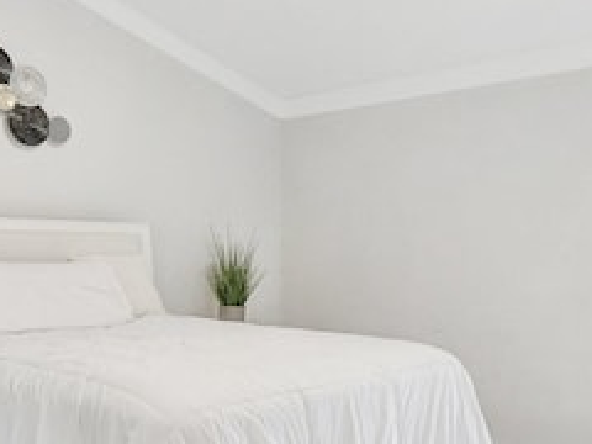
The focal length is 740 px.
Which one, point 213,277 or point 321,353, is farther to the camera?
point 213,277

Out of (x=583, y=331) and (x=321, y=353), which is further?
(x=583, y=331)

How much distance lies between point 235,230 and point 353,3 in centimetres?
163

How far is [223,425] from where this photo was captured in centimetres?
162

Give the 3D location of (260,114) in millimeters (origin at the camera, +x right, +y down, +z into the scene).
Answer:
(-255, -689, 4910)

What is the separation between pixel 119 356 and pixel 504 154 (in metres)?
2.50

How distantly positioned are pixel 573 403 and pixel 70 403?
272cm

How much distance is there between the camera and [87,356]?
2.17 meters

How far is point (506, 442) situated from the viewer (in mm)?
3888

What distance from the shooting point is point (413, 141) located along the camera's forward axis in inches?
170

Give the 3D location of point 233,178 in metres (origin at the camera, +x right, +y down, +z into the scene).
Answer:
(-0.42, -0.26, 4.71)

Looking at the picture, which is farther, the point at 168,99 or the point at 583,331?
the point at 168,99

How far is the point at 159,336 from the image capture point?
2.71 m

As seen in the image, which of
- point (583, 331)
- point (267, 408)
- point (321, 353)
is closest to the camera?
point (267, 408)

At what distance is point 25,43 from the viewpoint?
3.63m

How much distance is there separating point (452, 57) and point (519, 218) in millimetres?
908

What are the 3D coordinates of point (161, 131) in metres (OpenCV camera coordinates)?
(-0.80, -0.51, 4.30)

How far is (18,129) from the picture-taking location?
3.55 meters

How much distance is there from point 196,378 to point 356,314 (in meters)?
2.75

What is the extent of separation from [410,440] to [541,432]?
186 cm

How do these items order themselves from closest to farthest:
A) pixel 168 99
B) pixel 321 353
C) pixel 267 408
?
pixel 267 408
pixel 321 353
pixel 168 99

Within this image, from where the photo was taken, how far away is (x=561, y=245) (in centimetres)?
375

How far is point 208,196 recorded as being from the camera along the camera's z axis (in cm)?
455
